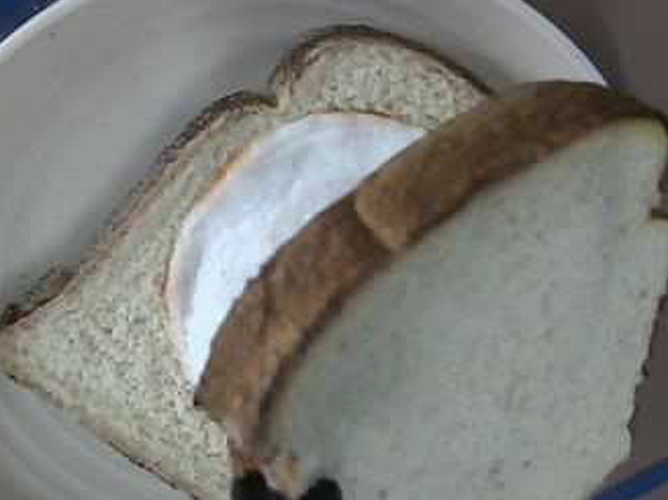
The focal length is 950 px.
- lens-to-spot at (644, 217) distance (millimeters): 181
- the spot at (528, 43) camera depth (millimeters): 219
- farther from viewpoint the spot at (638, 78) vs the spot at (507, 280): spot at (638, 78)
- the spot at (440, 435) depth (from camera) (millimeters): 177
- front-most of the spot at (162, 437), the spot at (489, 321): spot at (489, 321)
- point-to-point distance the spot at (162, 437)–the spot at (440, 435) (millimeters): 104
